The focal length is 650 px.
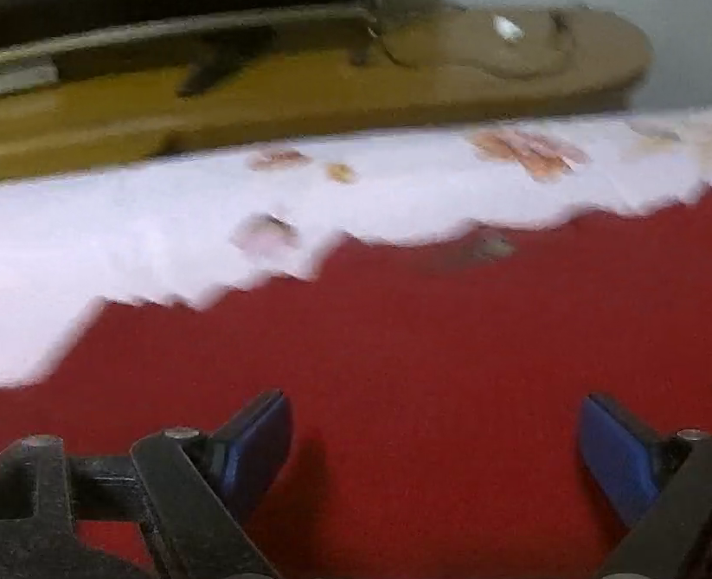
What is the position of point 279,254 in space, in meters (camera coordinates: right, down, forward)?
(-0.034, -0.015, 0.284)

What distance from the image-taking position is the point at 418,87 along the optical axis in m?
0.69

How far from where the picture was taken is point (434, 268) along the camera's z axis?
263mm

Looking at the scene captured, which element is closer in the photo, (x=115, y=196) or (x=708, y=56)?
(x=115, y=196)

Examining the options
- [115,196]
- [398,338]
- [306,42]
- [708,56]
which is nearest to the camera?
[398,338]

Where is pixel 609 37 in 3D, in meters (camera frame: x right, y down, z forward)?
(0.385, -0.388, 0.884)

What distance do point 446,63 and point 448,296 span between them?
0.58 m

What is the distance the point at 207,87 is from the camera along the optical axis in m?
0.69

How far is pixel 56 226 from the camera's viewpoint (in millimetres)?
303

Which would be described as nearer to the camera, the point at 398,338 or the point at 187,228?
the point at 398,338

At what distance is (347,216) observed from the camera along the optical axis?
30.8 cm

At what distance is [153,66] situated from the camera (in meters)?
0.76

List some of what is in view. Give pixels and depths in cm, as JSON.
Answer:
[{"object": "flat red garment", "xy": [481, 343], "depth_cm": 22.7}, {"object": "bed", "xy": [109, 221], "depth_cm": 30.6}]

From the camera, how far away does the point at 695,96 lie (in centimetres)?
122.1

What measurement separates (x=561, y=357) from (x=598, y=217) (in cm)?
9.5

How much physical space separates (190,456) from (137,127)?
589 mm

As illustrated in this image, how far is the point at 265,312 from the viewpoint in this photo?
24.3 centimetres

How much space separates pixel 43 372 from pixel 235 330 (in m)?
0.07
